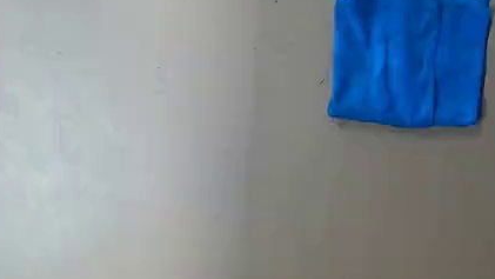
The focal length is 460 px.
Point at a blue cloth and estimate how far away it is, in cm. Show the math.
Location: (408, 45)
Edges: (336, 31), (487, 42)
Apparent size = sqrt((487 - 336)^2 + (42 - 31)^2) = 151 px
True size: about 16.9 cm
Distance from the camera = focal length * true size / apparent size = 460 * 16.9 / 151 = 51.5 cm
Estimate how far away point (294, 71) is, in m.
0.524
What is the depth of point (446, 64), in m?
0.510
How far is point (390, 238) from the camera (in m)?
0.569
